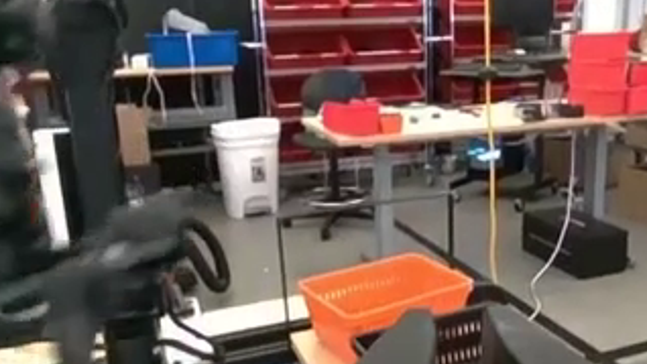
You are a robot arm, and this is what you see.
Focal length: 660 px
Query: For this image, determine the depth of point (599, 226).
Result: 9.4 feet.
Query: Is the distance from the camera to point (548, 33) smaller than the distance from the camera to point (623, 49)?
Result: No.
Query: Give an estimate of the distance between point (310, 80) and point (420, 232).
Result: 3.1 feet.
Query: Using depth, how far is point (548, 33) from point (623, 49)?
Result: 3.8 feet.
